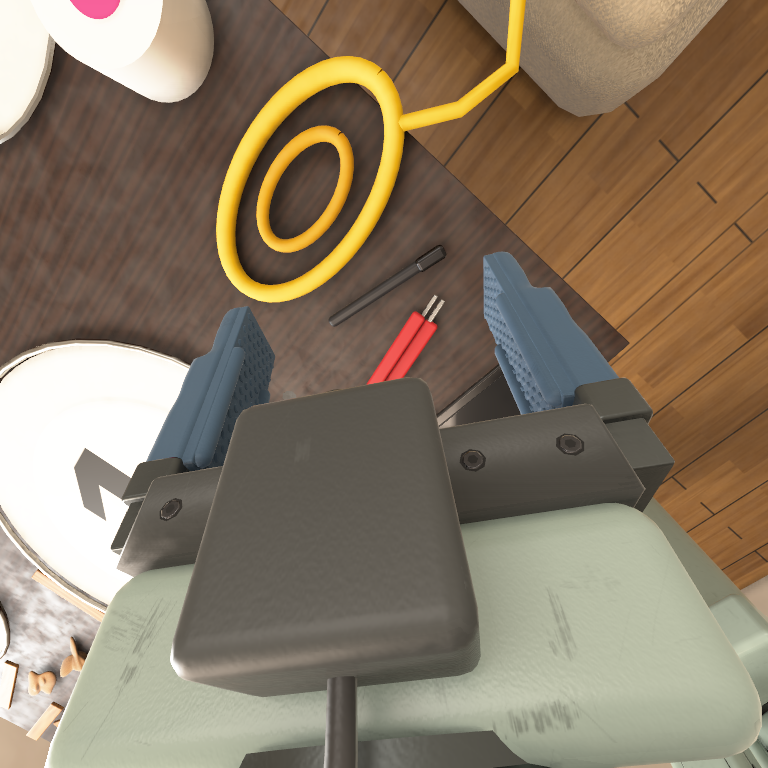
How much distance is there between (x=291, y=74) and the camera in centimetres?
47.3

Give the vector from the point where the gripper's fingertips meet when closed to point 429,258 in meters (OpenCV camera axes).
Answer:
(0.070, -0.145, 0.362)

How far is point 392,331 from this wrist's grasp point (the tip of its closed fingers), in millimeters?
426

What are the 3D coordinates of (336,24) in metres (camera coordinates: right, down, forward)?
(-0.138, -1.044, 1.070)

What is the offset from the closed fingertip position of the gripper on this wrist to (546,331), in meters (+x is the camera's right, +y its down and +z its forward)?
(0.051, 0.016, -0.052)

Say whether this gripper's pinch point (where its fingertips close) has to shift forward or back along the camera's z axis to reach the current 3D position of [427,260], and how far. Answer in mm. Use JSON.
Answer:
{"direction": "forward", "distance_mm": 364}

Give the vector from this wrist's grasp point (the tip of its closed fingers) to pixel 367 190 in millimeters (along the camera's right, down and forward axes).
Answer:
(-17, -237, 356)

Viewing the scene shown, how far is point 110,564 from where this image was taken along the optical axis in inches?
31.49

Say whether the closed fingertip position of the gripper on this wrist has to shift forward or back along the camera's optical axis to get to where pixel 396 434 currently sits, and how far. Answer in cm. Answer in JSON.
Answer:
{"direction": "back", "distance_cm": 10.6}

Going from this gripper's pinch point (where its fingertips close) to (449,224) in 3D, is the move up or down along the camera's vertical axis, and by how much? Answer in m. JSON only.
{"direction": "up", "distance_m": 0.193}

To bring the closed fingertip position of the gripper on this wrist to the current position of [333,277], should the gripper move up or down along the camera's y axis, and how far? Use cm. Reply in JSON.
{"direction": "up", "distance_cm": 13.0}

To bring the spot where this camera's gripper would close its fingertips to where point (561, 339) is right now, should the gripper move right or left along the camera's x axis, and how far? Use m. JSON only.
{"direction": "right", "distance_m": 0.054}

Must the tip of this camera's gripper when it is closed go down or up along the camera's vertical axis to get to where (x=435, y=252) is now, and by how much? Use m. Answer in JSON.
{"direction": "up", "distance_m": 0.152}

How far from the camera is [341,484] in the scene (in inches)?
1.79

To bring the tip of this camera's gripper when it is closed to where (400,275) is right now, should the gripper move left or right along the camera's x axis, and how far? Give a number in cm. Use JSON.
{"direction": "right", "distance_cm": 3.0}

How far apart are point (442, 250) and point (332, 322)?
19.2 centimetres

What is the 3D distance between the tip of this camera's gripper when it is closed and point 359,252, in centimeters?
41.9

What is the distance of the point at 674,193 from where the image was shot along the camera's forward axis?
1.138 m
